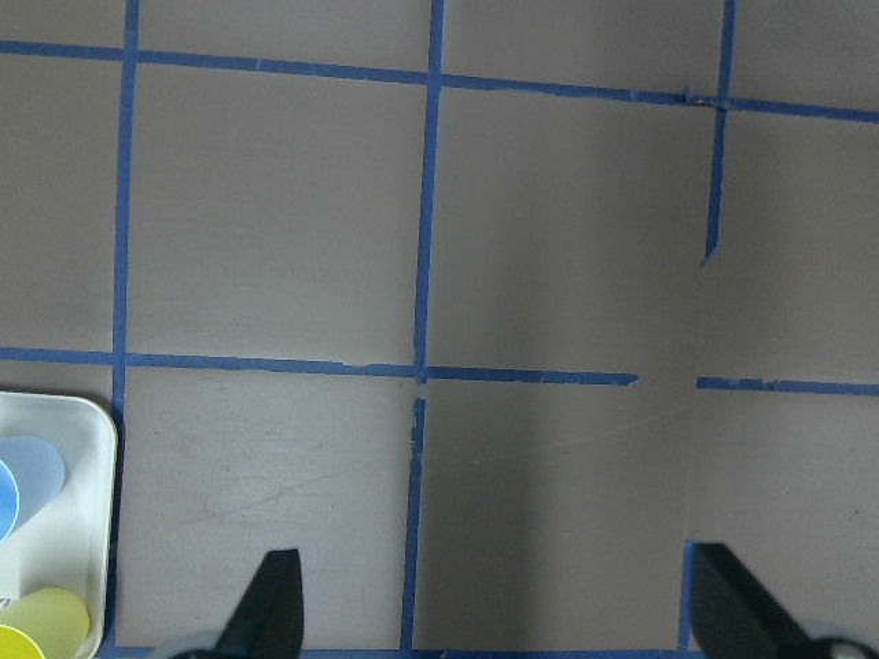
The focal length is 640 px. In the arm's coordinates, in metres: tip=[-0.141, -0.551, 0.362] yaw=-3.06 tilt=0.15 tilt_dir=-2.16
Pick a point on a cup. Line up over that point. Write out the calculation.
Cup: pixel (32, 463)
Spot straight below the gripper: (421, 404)
Error right in the picture ≈ -0.284 m
Error up in the picture ≈ -0.030 m
Picture right, in the arm's axes = (cos(yaw), sin(yaw)) = (cos(-3.06), sin(-3.06)) = (-0.997, -0.082)
Picture up, in the arm's axes = (-sin(yaw), cos(yaw)) = (0.082, -0.997)
Move = error right × picture right + error up × picture up = -0.284 × (-0.997, -0.082) + (-0.030) × (0.082, -0.997) = (0.281, 0.053) m
New position = tip + move = (-0.141, -0.551) + (0.281, 0.053) = (0.140, -0.498) m
Length of the move = √(0.281² + 0.053²) = 0.286 m
Lined up before moving (within 0.02 m)? 0.286 ≥ 0.02, so no
